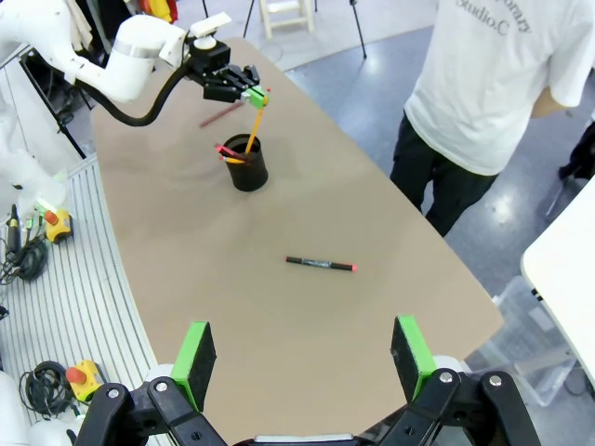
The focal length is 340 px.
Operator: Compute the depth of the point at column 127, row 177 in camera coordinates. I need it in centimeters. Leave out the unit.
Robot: 79.1
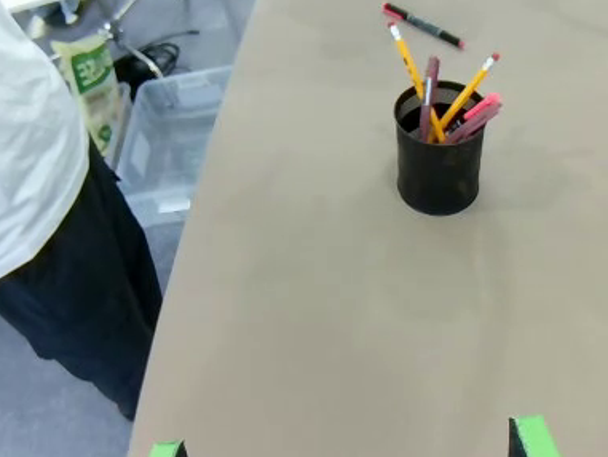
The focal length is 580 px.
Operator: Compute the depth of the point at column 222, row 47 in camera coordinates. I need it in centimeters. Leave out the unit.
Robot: 234.2
